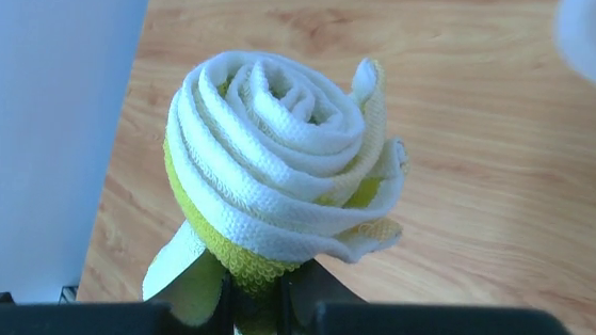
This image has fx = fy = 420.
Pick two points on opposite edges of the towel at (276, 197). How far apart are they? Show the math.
Real span ≈ 5.9 cm
Endpoints: (271, 286), (286, 57)
Span in pixels = √((286 − 271)² + (286 − 57)²) = 229 px
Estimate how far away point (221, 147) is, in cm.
9.1
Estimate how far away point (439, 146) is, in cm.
35.3
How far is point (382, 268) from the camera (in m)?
0.375
